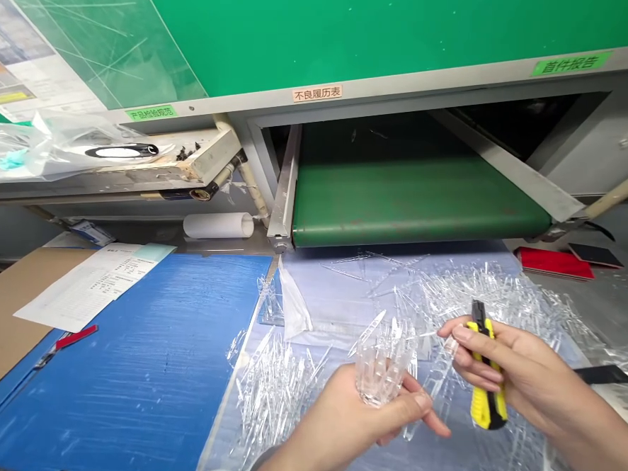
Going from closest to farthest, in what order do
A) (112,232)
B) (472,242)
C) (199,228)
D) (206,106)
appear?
1. (206,106)
2. (472,242)
3. (199,228)
4. (112,232)

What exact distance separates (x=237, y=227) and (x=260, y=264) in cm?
14.2

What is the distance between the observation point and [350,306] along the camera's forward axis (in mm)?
417

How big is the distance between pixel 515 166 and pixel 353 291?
441mm

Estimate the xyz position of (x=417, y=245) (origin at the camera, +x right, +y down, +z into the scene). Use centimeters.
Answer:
(23.7, 3.3, 52.8)

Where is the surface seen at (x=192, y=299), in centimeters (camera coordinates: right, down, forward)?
(-26.7, 18.6, 46.6)

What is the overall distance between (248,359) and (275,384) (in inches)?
2.89

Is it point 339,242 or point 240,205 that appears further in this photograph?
point 240,205

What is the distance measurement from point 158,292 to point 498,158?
834mm

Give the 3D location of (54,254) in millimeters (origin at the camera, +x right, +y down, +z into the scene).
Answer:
(-807, 79, 638)

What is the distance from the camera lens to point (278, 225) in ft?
1.371

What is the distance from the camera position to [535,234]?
1.336 feet

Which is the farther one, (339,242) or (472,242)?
(472,242)

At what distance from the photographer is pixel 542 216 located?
1.324ft

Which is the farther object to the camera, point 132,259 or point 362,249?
point 132,259

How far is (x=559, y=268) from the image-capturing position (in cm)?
46.0

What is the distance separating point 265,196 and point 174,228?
0.361m

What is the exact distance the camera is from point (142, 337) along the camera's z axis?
0.407m

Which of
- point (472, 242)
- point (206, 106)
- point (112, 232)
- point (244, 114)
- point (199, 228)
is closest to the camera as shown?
point (206, 106)

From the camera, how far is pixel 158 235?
26.73 inches

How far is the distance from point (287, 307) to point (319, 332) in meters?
0.085

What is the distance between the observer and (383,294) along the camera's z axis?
0.433 metres

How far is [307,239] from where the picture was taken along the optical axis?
414 mm
